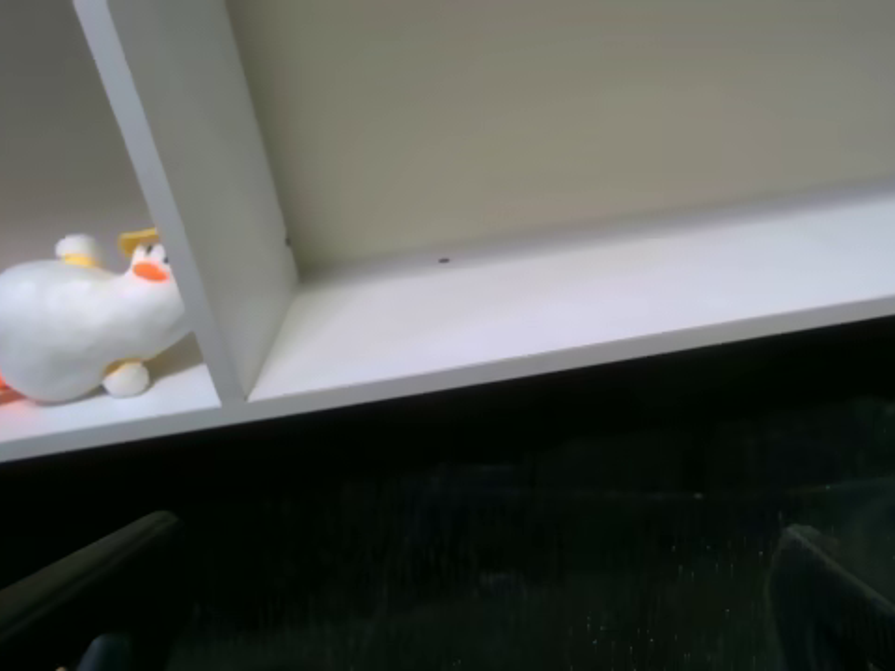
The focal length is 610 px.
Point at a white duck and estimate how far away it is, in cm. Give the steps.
Position in the image: (73, 327)
Opposite edges: (24, 264), (45, 402)
Apparent size = √((45 - 24)² + (402 - 264)²) = 140 px
Actual size ≈ 7.1 cm
Distance = focal length × actual size / apparent size = 610 × 7.1 / 140 = 30.9 cm
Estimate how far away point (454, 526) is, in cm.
31.9
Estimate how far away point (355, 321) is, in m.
0.366
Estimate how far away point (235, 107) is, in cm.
36.1
